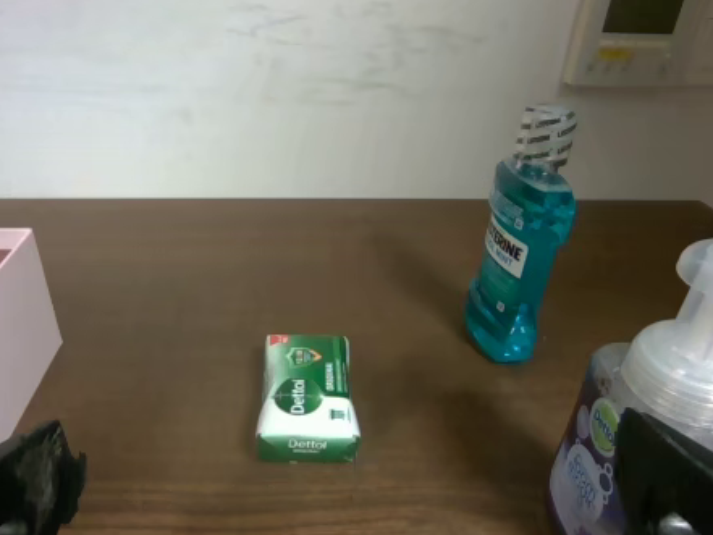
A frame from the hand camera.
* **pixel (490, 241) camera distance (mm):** 386
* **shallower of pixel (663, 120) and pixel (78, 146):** pixel (78, 146)
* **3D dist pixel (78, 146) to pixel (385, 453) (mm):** 475
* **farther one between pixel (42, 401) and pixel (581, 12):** pixel (581, 12)
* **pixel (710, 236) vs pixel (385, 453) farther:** pixel (710, 236)
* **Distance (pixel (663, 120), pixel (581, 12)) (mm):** 182
